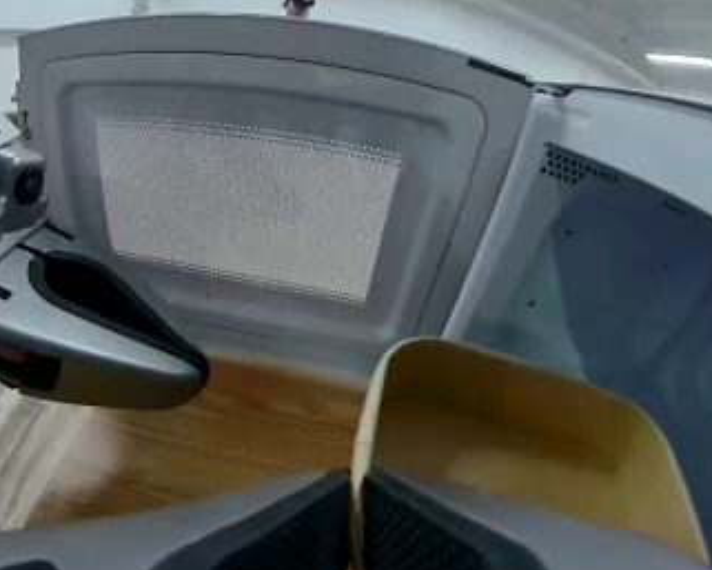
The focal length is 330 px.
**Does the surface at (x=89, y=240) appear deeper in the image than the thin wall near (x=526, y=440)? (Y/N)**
Y

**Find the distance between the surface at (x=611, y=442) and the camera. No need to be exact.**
approx. 148 mm

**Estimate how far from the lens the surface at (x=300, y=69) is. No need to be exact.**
approx. 160 mm

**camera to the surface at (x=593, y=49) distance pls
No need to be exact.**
approx. 3816 mm

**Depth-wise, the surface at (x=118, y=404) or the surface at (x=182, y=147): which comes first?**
the surface at (x=118, y=404)

